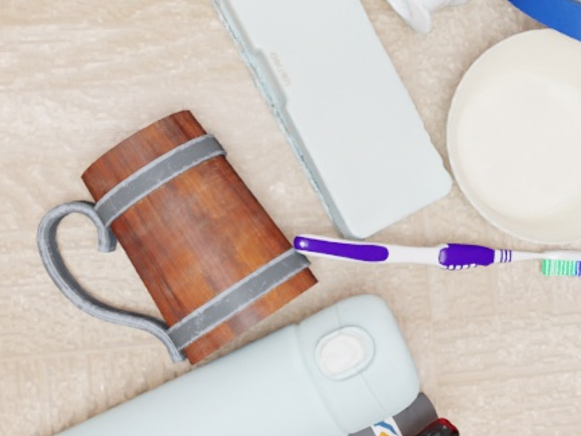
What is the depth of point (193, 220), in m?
0.60
